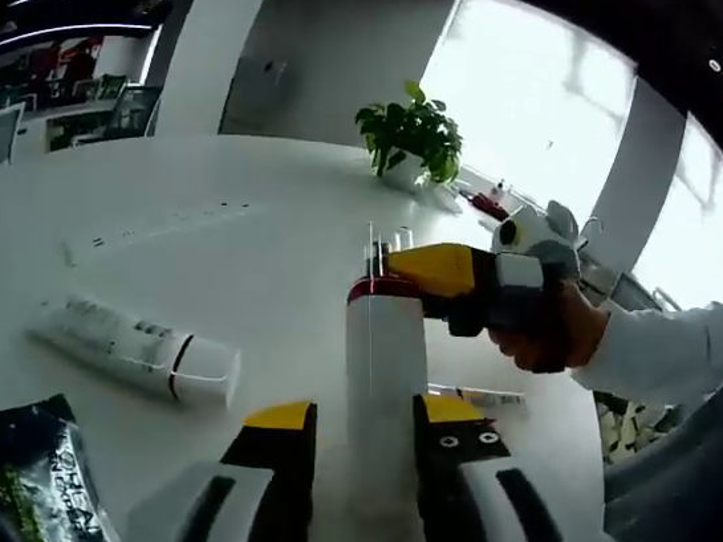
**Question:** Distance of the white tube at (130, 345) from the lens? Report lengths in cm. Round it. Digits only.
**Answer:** 12

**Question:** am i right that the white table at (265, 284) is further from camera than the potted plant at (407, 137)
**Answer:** No.

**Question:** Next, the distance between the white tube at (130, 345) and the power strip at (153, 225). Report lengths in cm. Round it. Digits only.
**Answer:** 21

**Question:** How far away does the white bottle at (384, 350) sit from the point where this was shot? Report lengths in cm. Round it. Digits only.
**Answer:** 12

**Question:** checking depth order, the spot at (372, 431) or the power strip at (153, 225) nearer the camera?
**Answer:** spot at (372, 431)

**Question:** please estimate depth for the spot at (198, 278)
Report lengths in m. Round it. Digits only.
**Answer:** 0.23

